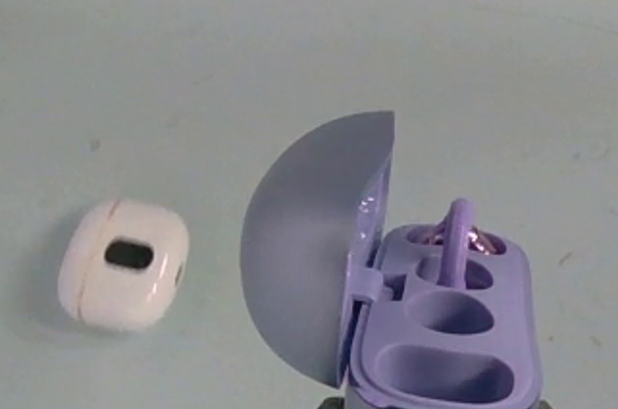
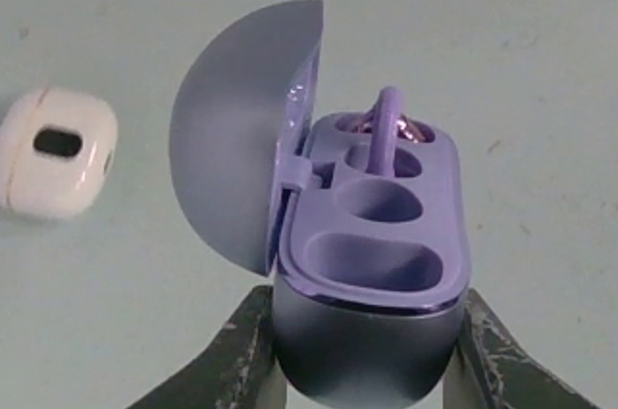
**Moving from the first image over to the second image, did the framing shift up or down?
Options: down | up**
down

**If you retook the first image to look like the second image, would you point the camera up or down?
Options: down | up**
down

